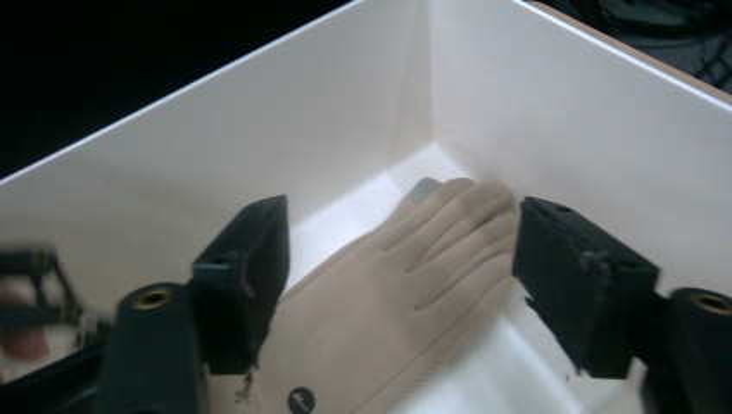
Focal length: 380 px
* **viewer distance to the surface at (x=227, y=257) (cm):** 6.9
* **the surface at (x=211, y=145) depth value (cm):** 20.6
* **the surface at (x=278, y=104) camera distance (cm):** 21.2
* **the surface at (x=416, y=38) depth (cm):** 23.2
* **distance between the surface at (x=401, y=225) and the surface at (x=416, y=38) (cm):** 11.7
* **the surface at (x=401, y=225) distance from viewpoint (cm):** 23.9
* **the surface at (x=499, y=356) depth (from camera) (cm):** 21.6
